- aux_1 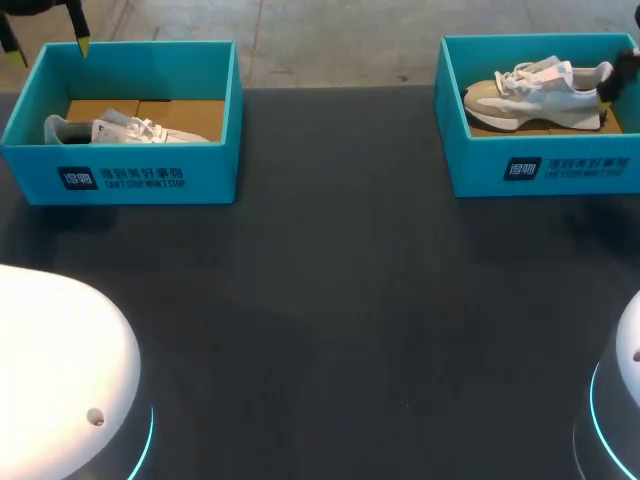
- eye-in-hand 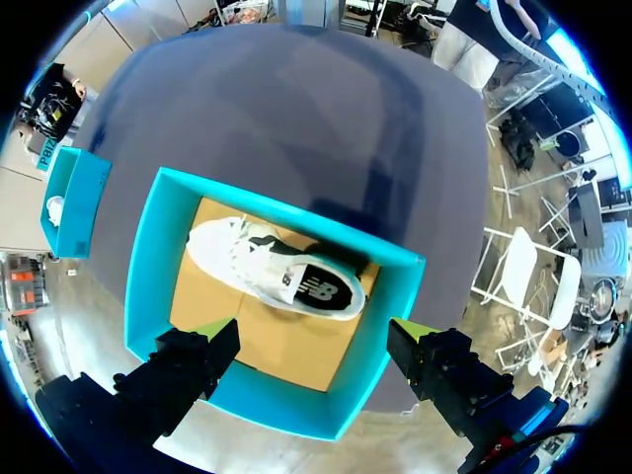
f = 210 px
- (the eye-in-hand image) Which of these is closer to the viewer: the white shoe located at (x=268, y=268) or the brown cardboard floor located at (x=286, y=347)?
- the white shoe
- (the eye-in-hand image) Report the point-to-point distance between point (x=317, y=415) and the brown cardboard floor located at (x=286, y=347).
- about 5.5 in
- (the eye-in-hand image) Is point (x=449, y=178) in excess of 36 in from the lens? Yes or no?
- no
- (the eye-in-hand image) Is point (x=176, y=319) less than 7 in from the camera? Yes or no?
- no
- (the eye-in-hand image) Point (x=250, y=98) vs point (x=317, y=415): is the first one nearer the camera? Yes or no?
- no
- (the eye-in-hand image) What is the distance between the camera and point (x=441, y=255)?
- about 14.3 in
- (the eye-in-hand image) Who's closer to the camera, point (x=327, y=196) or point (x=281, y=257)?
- point (x=281, y=257)
